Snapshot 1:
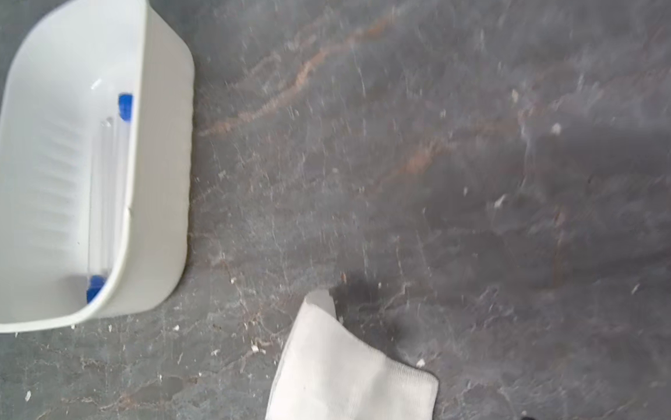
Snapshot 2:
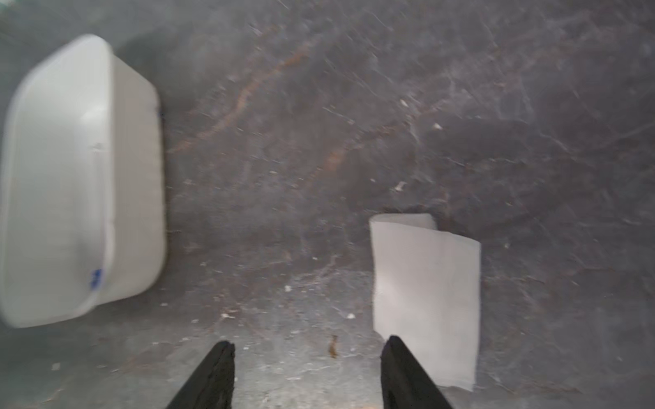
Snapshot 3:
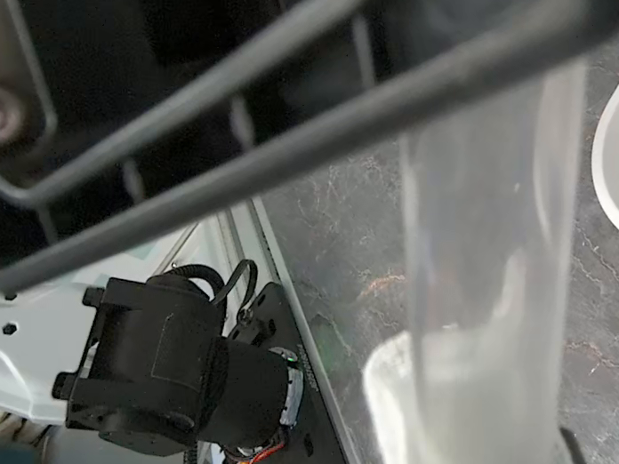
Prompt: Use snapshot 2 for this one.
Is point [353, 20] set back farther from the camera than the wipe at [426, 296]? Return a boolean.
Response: True

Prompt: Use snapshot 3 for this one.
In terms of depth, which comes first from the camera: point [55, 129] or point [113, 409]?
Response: Point [55, 129]

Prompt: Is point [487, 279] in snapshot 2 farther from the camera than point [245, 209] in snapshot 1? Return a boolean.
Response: False

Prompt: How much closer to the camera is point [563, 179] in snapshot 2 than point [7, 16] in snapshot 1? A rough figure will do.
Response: 35cm

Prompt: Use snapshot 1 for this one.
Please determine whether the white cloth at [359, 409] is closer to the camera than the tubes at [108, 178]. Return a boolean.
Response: True

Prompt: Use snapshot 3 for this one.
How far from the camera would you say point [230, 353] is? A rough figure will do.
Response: 43cm

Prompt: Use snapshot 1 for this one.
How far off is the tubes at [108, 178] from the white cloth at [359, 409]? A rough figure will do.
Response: 30cm

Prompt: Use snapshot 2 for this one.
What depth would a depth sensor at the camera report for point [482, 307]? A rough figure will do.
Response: 18cm

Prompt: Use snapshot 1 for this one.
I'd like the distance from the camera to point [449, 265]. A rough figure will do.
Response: 22cm

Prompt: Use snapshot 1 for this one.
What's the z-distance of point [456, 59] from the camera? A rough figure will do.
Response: 26cm

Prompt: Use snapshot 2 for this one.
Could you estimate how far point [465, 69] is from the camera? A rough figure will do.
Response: 21cm

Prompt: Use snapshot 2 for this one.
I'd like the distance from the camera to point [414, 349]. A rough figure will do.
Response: 19cm

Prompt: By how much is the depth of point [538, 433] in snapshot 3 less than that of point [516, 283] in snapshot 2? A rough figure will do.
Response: 10cm

